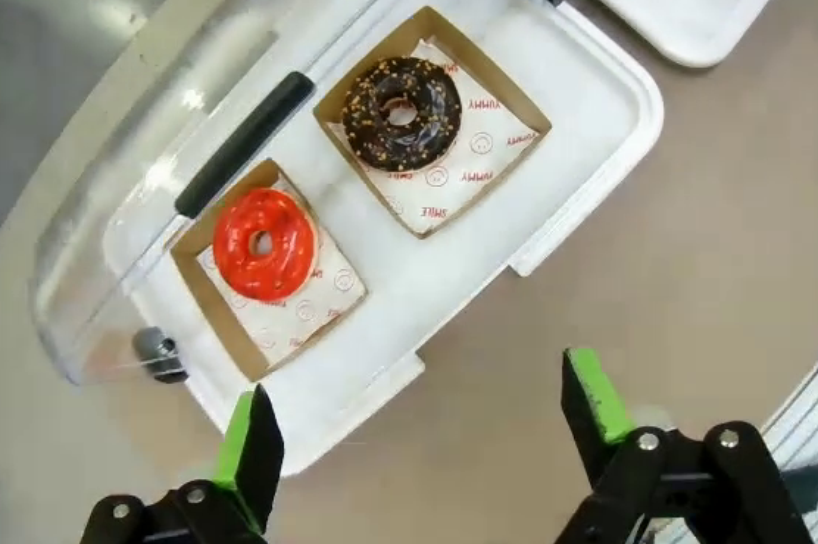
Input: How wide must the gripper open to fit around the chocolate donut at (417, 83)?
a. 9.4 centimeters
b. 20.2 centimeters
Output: a
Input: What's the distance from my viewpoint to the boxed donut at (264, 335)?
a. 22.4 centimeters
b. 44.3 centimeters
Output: b
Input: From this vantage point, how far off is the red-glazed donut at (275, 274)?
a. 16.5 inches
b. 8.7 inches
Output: a
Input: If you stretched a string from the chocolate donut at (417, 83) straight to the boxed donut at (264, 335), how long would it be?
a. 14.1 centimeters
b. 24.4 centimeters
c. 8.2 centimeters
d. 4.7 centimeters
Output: b
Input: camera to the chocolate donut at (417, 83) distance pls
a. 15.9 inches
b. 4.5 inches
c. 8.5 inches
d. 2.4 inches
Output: a
